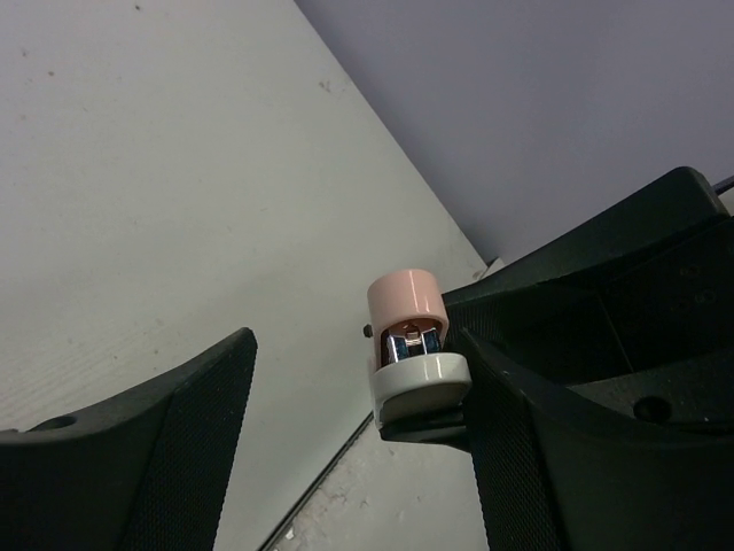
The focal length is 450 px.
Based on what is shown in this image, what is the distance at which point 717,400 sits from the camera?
0.398 ft

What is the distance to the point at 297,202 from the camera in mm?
605

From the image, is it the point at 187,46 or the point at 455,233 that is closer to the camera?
the point at 187,46

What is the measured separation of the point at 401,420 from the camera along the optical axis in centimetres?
14.2

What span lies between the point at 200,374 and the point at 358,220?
1.870 ft

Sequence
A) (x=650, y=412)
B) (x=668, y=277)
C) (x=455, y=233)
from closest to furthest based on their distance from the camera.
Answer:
(x=650, y=412) < (x=668, y=277) < (x=455, y=233)

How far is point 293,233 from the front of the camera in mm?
573

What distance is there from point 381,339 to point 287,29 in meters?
0.82

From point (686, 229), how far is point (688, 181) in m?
0.02

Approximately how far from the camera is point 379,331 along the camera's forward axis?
0.13 meters

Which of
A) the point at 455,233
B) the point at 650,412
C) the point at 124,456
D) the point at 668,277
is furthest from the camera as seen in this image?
the point at 455,233

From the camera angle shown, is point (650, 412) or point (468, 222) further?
point (468, 222)

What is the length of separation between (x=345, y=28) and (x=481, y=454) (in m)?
0.93

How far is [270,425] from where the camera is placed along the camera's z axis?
43.4cm

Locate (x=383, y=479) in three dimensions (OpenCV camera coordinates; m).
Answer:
(0.010, 0.217, 0.482)

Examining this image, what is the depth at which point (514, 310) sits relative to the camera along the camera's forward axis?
169 mm

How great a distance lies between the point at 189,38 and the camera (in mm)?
614

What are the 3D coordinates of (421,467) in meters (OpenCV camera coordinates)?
(0.056, 0.222, 0.523)

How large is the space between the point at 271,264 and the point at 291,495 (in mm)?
249

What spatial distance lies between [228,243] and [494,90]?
552mm

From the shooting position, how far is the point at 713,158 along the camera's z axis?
26.23 inches

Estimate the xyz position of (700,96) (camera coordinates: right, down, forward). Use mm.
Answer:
(478, -267, 648)
